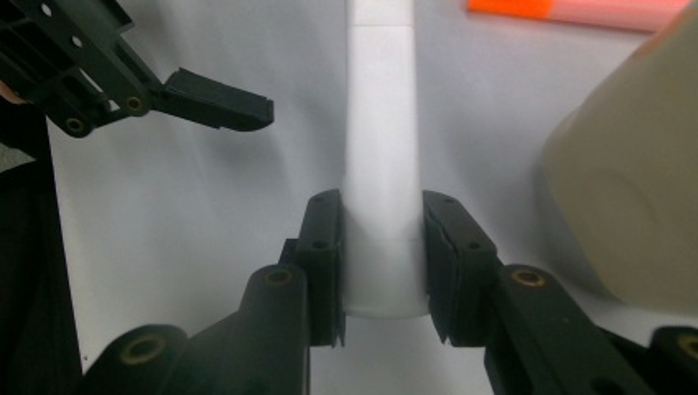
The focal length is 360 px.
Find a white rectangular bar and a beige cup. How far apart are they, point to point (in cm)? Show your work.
White rectangular bar: pixel (381, 148), depth ≈ 7.9 cm
Beige cup: pixel (634, 223), depth ≈ 11.1 cm
Offset in the image plane ≈ 8.5 cm
Depth offset = 11.1 − 7.9 = 3.2 cm
Straight-line distance = √(offset in the image plane² + depth offset²) = √(8.5² + 3.2²) = 9.1 cm
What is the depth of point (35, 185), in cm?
30.9
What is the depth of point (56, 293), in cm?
25.9
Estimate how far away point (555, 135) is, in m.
0.145
